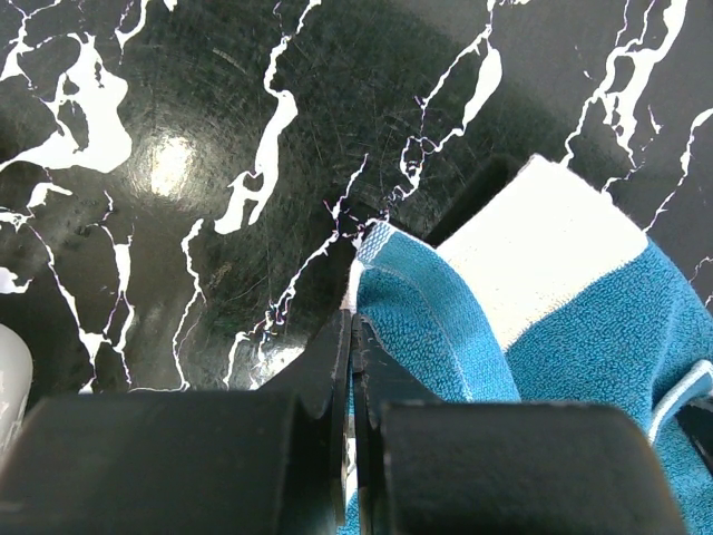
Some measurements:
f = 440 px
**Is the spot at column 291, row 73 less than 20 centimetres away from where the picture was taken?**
Yes.

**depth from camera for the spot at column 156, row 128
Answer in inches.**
Looks like 5.4 inches.

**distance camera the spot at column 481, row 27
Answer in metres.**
Somewhere near 0.147 metres.

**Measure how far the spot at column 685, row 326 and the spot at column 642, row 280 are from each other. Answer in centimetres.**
My estimate is 3.6 centimetres.

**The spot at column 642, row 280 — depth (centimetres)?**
The camera is 15.9 centimetres from the spot at column 642, row 280.

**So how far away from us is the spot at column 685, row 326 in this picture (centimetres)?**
The camera is 17.3 centimetres from the spot at column 685, row 326.

